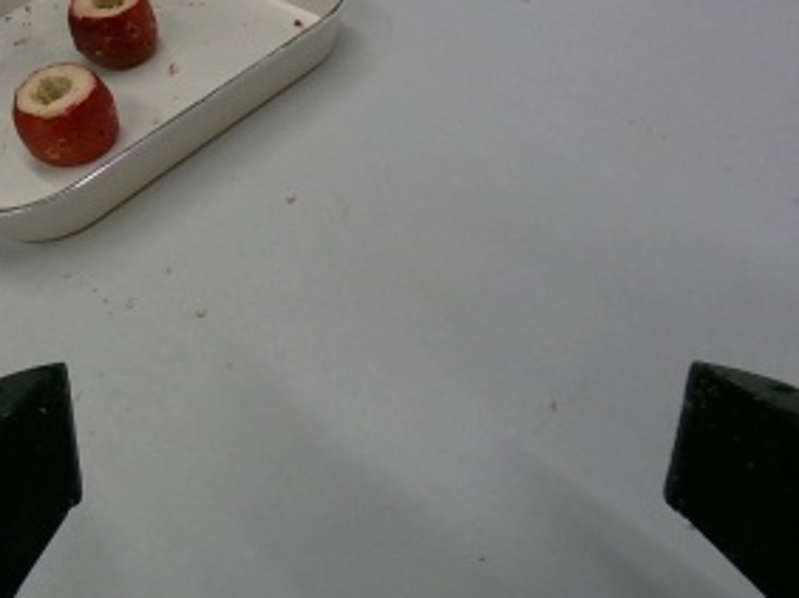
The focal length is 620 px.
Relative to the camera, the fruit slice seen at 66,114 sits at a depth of 18 cm.
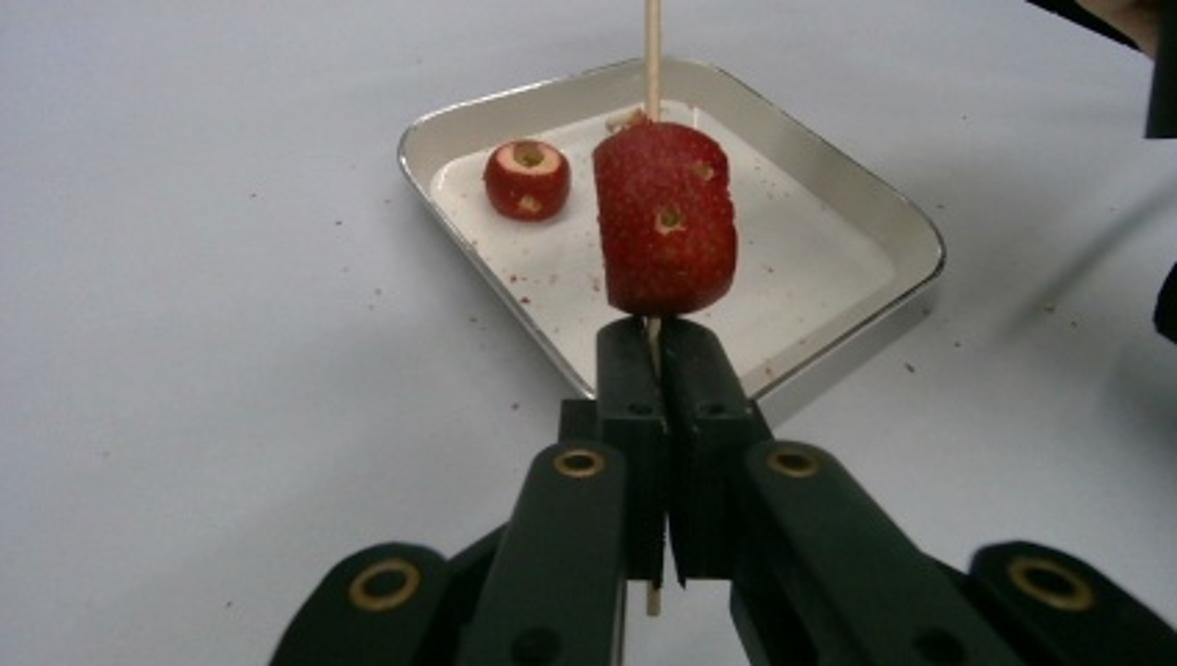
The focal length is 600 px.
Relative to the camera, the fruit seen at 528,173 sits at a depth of 20 cm.
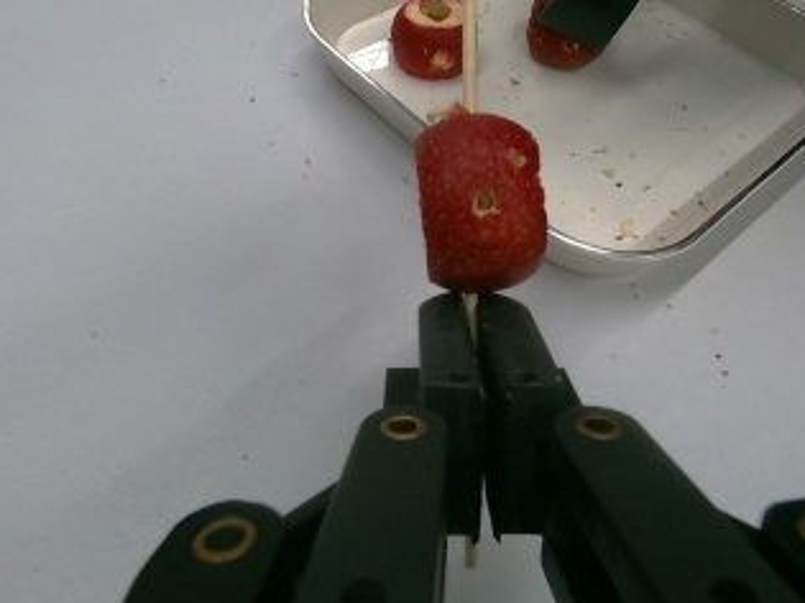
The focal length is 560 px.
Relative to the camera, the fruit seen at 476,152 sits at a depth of 9 cm.
